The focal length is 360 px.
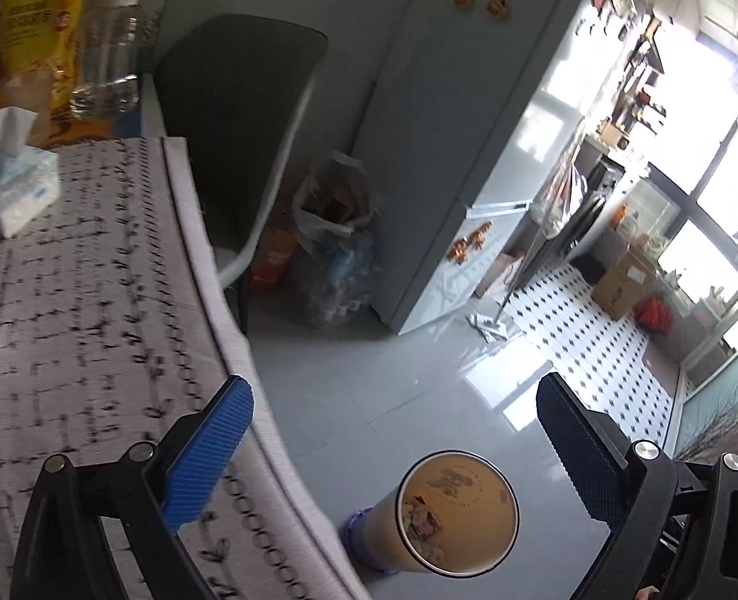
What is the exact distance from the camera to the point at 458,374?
1308mm

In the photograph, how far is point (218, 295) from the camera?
0.952 feet

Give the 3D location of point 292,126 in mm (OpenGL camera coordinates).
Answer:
(-149, 324, -608)

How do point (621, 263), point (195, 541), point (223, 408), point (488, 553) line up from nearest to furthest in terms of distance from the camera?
1. point (223, 408)
2. point (195, 541)
3. point (488, 553)
4. point (621, 263)

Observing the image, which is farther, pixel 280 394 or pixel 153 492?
pixel 280 394

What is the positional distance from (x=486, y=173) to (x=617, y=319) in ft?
6.433

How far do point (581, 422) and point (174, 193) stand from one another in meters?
0.407

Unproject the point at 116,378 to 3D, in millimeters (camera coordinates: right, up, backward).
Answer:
(-171, -55, -192)

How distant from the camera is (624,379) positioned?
5.398 ft

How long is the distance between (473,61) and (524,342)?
1.257 metres

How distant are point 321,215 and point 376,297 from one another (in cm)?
39.4

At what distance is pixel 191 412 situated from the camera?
201 millimetres

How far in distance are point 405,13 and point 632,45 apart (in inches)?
40.49

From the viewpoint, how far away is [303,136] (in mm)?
1081

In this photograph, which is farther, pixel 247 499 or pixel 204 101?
pixel 204 101

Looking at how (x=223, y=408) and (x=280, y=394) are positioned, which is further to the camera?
(x=280, y=394)

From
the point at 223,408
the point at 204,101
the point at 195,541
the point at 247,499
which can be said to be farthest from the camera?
the point at 204,101

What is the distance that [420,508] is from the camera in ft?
2.320

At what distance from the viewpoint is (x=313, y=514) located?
200 millimetres

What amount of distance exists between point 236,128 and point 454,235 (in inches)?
26.10

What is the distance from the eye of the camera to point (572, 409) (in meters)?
0.082

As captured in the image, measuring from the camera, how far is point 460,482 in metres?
0.654

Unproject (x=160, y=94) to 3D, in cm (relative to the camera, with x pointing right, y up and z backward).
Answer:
(-53.6, 49.9, -67.2)
